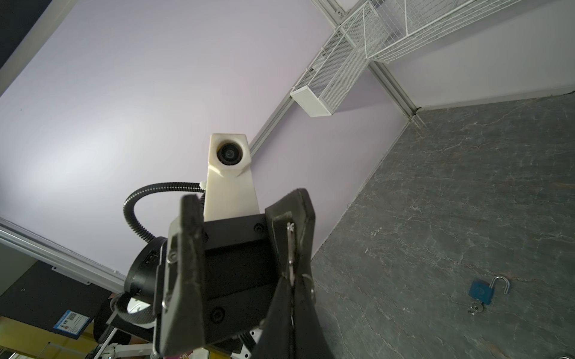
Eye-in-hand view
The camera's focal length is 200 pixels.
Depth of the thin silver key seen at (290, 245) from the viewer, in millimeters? 97 millimeters
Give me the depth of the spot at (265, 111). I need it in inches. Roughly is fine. 25 inches
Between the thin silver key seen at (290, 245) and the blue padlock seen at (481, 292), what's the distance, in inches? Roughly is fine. 16 inches
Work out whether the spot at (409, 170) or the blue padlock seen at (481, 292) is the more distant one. the spot at (409, 170)
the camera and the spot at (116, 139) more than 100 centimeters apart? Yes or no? no
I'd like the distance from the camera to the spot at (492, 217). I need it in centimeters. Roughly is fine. 37 centimeters
